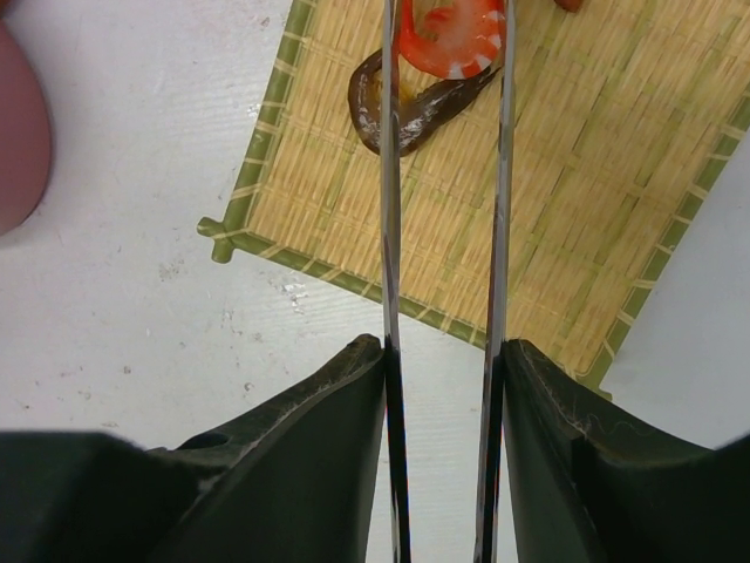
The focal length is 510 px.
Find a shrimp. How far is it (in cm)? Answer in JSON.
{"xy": [464, 24], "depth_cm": 21.3}
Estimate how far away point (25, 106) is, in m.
0.251
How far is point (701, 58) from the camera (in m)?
0.223
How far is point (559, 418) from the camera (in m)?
0.083
